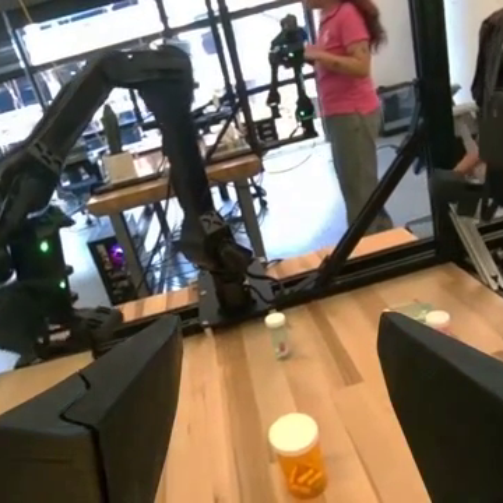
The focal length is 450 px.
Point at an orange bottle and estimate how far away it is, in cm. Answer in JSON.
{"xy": [294, 435], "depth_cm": 40.9}
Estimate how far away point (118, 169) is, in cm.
210.6
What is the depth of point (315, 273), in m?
0.764
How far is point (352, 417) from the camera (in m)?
0.498
